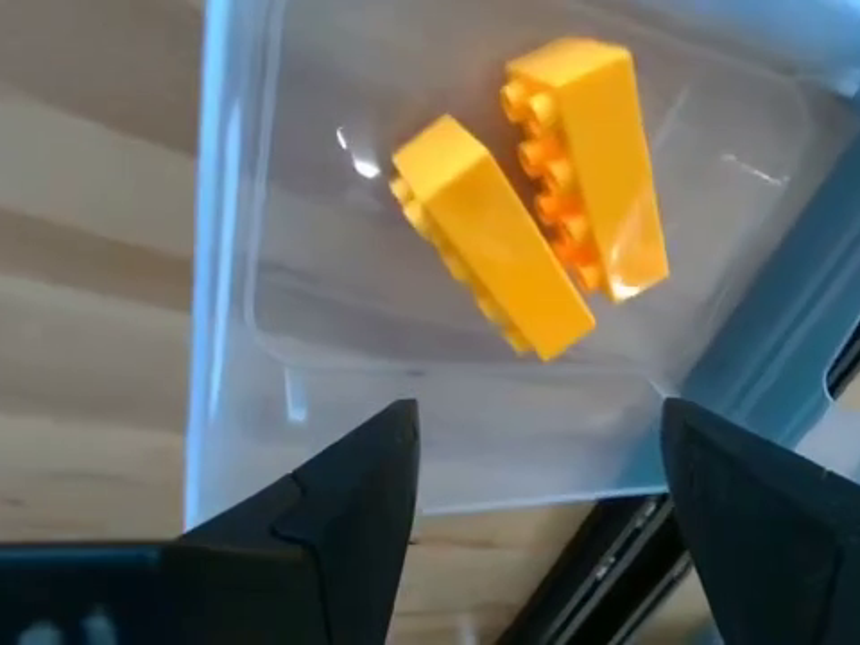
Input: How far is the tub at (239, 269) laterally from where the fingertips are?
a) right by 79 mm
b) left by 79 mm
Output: b
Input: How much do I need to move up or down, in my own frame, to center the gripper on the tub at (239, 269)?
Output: Up by 14 mm
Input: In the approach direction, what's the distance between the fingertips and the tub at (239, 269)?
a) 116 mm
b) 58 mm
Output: b
